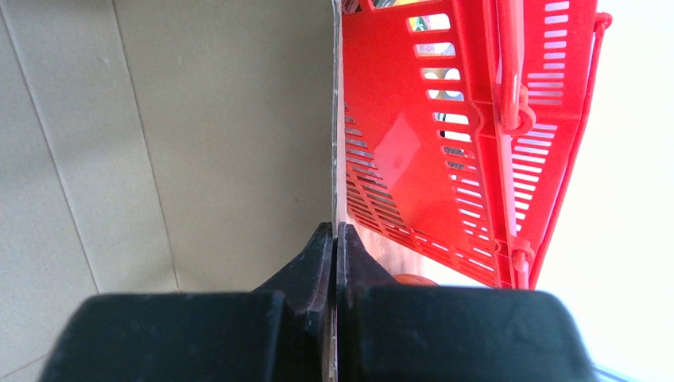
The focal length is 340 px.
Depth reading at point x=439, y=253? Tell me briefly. I'd estimate 39 cm.
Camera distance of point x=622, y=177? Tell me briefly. It's roughly 49 cm from the lens.
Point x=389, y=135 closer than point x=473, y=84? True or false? false
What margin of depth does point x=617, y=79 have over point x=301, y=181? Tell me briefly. That's about 25 cm.
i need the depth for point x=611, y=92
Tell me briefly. Point x=611, y=92 sits about 46 cm away.
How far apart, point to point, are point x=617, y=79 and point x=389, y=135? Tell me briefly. It's about 39 cm.
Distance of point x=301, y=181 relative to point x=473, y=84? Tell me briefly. Around 10 cm.
